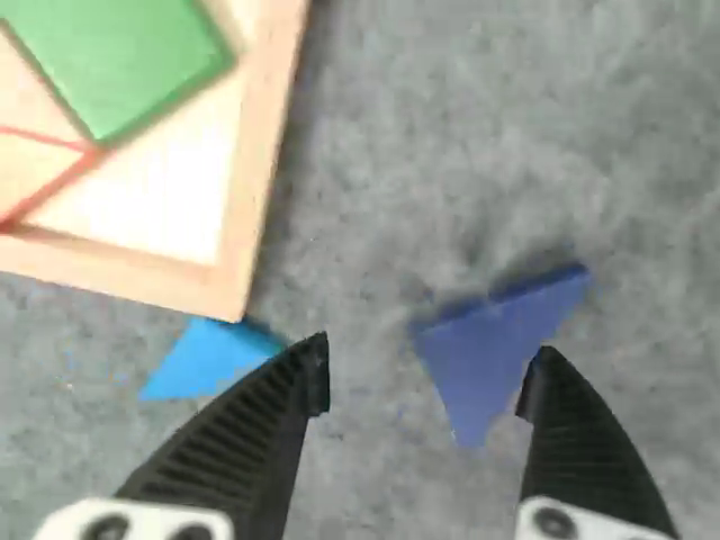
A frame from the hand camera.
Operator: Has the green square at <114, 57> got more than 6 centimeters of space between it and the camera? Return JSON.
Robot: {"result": true}
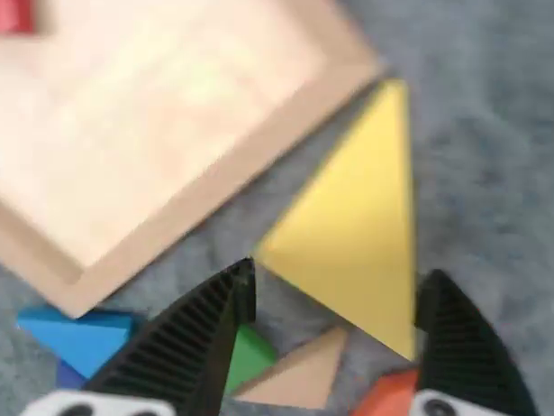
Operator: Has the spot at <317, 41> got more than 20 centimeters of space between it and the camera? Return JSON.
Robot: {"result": false}
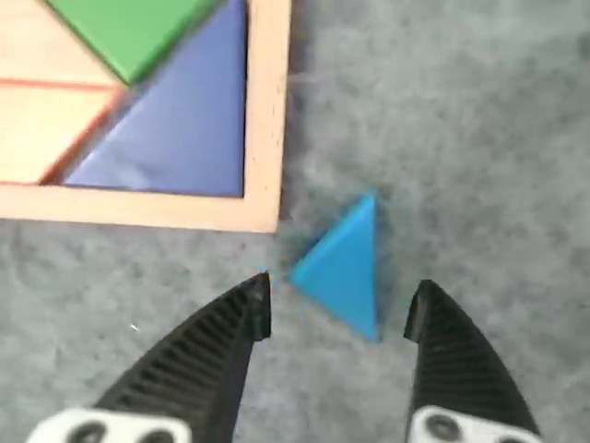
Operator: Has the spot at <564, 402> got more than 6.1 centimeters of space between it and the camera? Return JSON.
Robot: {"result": true}
